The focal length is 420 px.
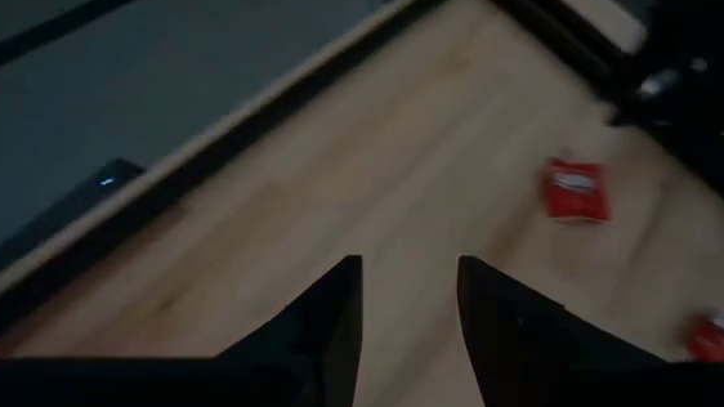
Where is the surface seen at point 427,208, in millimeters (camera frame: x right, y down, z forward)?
(69, 5, 439)

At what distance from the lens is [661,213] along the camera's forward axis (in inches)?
20.09

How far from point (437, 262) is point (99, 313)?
30.0cm

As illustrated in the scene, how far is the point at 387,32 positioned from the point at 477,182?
218 millimetres

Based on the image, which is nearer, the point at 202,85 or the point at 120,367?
the point at 120,367

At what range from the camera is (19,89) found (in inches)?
49.26

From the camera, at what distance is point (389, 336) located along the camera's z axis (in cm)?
38.2

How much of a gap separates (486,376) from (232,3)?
171.6 cm

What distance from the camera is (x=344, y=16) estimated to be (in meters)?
1.634

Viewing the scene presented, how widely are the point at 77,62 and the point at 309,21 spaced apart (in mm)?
779

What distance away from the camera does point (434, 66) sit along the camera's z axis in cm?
51.5

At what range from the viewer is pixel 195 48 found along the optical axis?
143.3 centimetres

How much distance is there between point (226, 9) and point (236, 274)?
1.428 meters

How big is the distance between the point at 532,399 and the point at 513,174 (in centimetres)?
44.6

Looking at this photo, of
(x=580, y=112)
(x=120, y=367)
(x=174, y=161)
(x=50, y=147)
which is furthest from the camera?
(x=50, y=147)

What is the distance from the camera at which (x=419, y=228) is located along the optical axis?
0.429m

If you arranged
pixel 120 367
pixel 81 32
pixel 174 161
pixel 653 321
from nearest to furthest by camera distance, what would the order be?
pixel 120 367 < pixel 174 161 < pixel 653 321 < pixel 81 32

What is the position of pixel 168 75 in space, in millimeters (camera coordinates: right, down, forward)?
(-628, -416, 1373)

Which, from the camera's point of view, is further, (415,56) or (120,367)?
(415,56)

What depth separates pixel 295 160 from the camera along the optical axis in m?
0.428

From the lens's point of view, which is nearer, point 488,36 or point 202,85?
point 488,36

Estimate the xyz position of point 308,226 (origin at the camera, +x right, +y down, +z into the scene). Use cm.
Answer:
(-5.1, 2.2, 40.5)

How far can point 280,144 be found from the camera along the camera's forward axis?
0.430m
